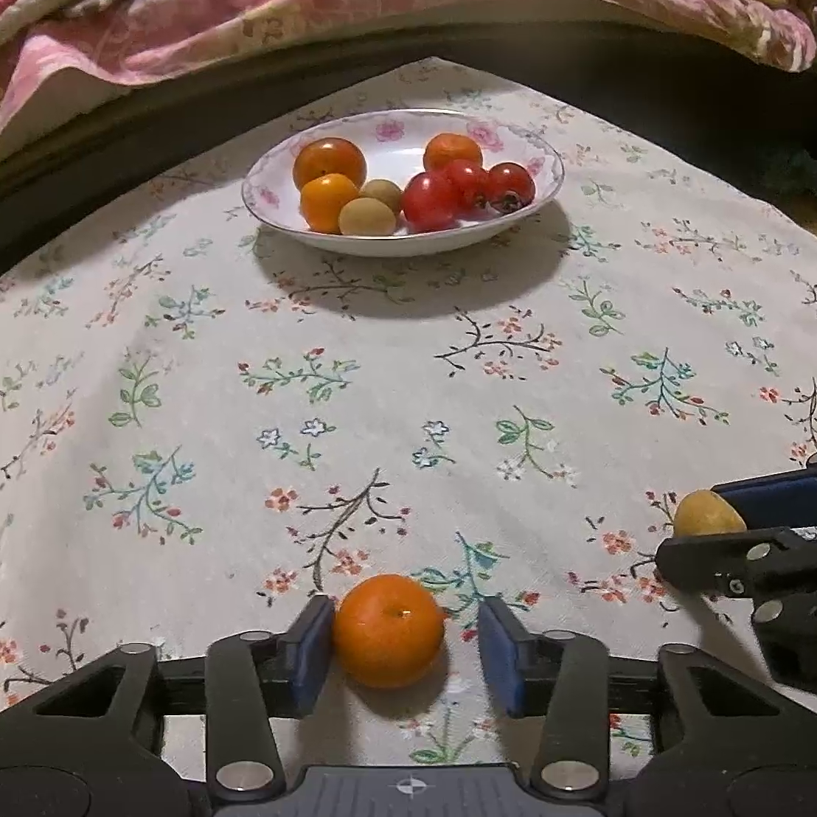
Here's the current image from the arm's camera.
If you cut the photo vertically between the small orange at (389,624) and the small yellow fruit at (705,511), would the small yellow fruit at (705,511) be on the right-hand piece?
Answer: yes
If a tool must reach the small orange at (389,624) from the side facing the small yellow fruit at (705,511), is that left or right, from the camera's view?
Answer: right
